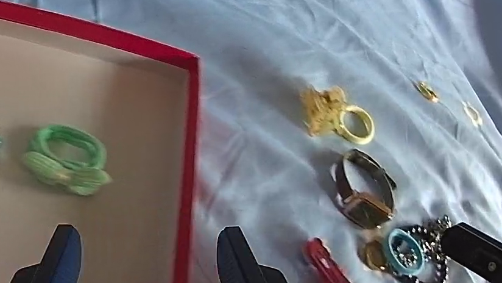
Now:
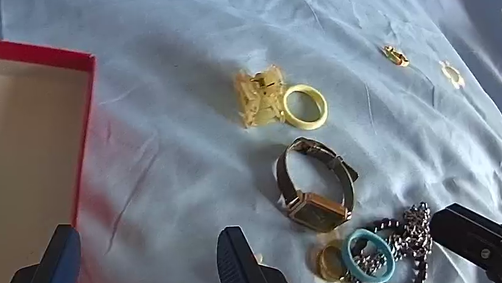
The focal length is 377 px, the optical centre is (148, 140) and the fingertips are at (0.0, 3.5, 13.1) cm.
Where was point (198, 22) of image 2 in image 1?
[275, 42]
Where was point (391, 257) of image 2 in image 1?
[421, 256]
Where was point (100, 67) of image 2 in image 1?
[202, 67]
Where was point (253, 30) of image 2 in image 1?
[318, 54]
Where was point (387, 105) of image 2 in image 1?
[421, 132]
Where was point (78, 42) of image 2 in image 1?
[172, 44]
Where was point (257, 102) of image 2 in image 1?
[322, 115]
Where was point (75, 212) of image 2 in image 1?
[189, 186]
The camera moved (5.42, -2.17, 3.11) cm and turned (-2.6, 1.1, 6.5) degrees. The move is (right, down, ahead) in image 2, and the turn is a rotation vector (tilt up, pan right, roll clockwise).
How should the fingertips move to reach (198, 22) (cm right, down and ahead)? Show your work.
Same point in image 1: (275, 42)
Lens distortion: too large to triangulate
Depth ~ 27.0 cm
Right of the camera ~ 3.8 cm
Down from the camera ~ -8.8 cm
From the fingertips = (right, down, depth) - fingertips = (3.8, -8.8, 27.0) - (0.0, 3.5, 13.1) = (3.8, -12.3, 13.9) cm
Between the fingers? no
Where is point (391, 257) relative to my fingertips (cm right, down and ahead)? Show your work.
Same point in image 1: (421, 256)
Lens distortion: large, but it has little effect on this depth
Corrected for the turn = (421, 256) rotated by (2.6, -1.1, -6.5) degrees = (417, 206)
Shift in y = 206 - 257 = -51 px
Pixels from centre = 206 - 140 = 66 px
Depth = (focal length * move down - pixels from centre * move ahead) / shift = (377 * (-2.17) - 66 * 3.11) / (-51) = (-818.09 - 205.26) / (-51) = -1023.35 / (-51) = 20.1 cm
Right of the camera ~ 16.0 cm
Down from the camera ~ 7.6 cm
From the fingertips = (right, down, depth) - fingertips = (16.0, 7.6, 20.1) - (0.0, 3.5, 13.1) = (16.0, 4.1, 7.0) cm
Between the fingers? no
